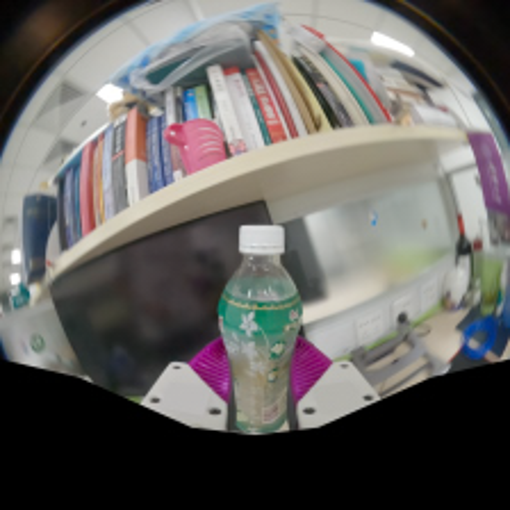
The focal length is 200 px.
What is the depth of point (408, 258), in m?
0.442
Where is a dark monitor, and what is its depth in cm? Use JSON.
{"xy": [146, 306], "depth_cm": 32.3}
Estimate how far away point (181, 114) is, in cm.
26.8
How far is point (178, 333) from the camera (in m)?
0.338
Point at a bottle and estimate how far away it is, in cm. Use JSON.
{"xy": [258, 310], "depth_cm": 10.3}
